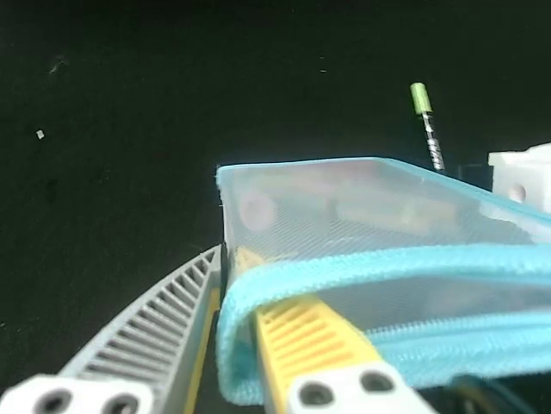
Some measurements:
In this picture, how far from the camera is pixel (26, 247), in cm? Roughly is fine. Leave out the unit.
30
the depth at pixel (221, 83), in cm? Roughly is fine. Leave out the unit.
34
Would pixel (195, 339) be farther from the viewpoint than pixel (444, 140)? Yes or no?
no
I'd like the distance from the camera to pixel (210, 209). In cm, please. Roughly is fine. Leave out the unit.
31
